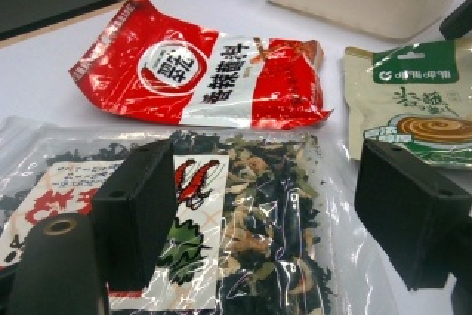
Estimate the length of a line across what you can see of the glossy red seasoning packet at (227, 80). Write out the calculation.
True size ≈ 21.1 cm
Edges: (91, 47), (322, 103)
Size in the image = √((322 − 91)² + (103 − 47)²) = 238 px
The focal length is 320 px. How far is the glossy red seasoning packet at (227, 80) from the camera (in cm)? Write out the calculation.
Depth = focal length × true size / size in the image = 320 × 21.1 / 238 = 28.4 cm
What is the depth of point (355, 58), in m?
0.33
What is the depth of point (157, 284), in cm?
14.7
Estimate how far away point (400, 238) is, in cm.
8.7
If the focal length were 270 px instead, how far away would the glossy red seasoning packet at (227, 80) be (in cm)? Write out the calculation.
Depth = focal length × true size / size in the image = 270 × 21.1 / 238 = 23.9 cm
